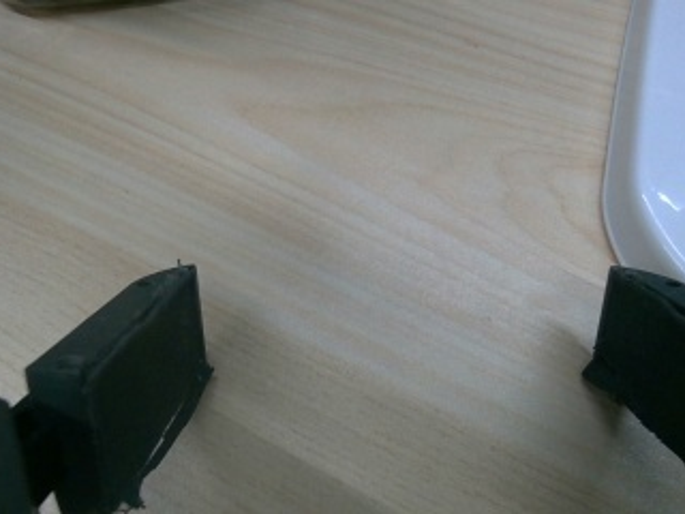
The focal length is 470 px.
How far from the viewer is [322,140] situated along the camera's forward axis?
5.13 inches

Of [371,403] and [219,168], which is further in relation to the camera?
[219,168]

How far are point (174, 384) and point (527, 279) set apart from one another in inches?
3.12

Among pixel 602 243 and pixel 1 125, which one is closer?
pixel 602 243

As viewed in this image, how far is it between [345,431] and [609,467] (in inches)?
2.04

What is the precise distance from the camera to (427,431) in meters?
0.093

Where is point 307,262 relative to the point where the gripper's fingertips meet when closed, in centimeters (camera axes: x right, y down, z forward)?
(-2.1, -0.5, 0.0)

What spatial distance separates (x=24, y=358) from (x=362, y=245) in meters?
0.079

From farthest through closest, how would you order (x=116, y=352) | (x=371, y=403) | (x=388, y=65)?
1. (x=388, y=65)
2. (x=371, y=403)
3. (x=116, y=352)

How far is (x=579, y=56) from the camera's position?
0.144 m

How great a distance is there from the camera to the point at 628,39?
14.5 centimetres

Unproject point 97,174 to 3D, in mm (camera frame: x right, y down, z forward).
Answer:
(-66, -22, 127)

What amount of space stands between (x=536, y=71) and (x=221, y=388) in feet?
0.418

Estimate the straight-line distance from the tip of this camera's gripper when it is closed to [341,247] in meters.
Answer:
0.016

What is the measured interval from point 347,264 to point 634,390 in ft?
0.207

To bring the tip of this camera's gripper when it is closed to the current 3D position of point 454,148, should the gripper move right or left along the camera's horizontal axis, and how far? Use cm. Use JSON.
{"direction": "right", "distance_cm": 1.8}

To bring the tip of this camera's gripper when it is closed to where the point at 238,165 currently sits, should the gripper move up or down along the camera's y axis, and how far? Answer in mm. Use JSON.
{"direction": "up", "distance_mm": 31}

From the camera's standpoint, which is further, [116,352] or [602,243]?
[602,243]

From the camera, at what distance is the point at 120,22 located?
6.20 inches

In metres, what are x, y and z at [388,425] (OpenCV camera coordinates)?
(0.009, 0.034, 0.094)

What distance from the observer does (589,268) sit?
10.9 cm

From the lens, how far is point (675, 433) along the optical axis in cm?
7.0

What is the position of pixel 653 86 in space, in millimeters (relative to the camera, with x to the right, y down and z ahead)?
(83, -45, 120)

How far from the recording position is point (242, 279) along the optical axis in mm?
110

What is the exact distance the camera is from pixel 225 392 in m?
0.098

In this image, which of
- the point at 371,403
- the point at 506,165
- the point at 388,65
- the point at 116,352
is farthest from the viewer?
the point at 388,65

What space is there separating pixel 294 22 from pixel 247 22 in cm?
1.6
